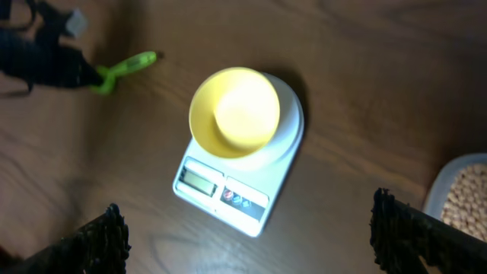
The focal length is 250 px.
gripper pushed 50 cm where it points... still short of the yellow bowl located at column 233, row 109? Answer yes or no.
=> No
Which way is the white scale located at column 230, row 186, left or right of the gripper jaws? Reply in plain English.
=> In the photo, the white scale is found to the left of the gripper.
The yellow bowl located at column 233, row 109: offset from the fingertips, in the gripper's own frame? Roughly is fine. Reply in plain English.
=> The fingertips will meet the yellow bowl located at column 233, row 109 after a gripper-frame move of 1 cm left, 4 cm down and 27 cm forward.
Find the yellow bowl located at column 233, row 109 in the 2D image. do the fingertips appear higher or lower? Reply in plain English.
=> The fingertips are lower in the 2D image.
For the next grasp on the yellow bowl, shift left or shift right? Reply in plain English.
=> The lateral correction needed for the yellow bowl is to the left.
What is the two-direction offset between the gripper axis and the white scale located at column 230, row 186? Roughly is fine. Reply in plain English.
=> The in-plane displacement from the gripper axis to the white scale located at column 230, row 186 amounts to 2 cm left and 14 cm down.
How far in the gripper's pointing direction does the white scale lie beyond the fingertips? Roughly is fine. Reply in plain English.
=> Ignoring sideways offset, the white scale is ahead of the fingertips along the approach axis by 22 cm.
